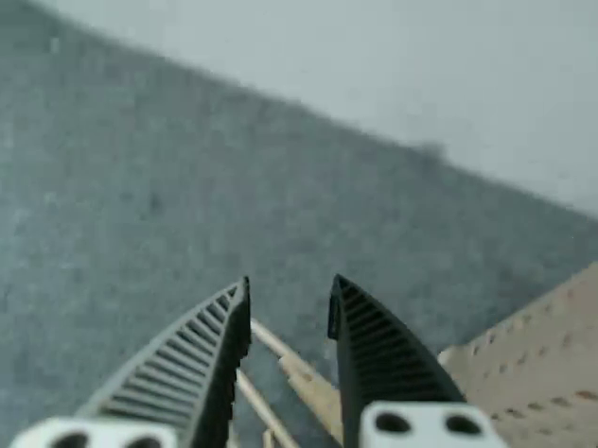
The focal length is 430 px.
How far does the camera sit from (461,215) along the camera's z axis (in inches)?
16.01

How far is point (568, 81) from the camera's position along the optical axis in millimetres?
388

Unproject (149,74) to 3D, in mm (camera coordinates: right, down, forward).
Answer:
(-143, -143, 408)

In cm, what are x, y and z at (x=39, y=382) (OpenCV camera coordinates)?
(-16.8, 10.3, 27.8)

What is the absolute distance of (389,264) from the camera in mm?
362

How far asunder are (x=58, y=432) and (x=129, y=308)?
0.252 meters

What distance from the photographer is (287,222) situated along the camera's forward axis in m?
0.363

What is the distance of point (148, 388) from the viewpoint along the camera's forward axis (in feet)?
0.272

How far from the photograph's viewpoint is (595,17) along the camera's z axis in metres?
0.337

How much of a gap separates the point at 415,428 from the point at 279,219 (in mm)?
296

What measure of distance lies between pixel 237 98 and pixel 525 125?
0.938 feet

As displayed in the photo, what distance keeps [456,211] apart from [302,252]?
160 millimetres

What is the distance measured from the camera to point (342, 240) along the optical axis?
0.364m

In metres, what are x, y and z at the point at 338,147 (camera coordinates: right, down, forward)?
(0.038, -0.074, 0.414)

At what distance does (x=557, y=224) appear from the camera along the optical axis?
43.0 cm

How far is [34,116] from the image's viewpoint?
1.207 ft

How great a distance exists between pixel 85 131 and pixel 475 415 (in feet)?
1.251

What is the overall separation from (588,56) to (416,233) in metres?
0.207
